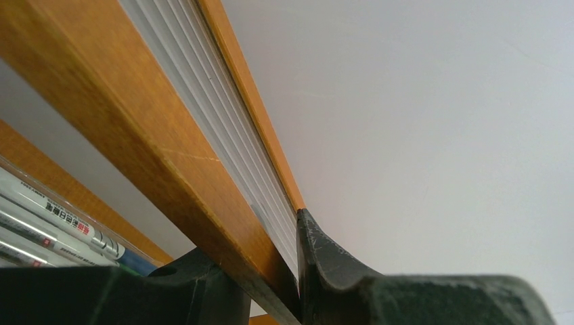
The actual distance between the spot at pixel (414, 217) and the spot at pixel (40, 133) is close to 29.8 cm.
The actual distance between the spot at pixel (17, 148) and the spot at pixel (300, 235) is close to 15.5 cm.
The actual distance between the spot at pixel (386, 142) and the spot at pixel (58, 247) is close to 21.7 cm.
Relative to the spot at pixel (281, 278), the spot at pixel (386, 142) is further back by 13.0 cm.
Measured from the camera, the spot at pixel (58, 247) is 15.1 cm away.
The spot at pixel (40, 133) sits 15.6 cm from the camera.
